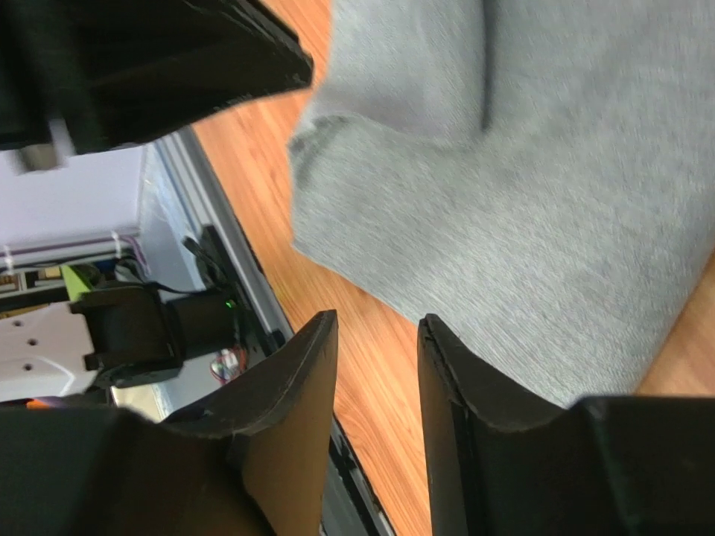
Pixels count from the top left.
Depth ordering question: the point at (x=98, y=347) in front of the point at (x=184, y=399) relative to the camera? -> yes
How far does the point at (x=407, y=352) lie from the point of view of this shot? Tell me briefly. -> Maybe 301 mm.
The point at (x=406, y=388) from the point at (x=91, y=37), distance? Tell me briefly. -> Roughly 246 mm in a straight line.
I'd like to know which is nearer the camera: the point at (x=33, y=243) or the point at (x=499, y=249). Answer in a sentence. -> I'd say the point at (x=499, y=249).
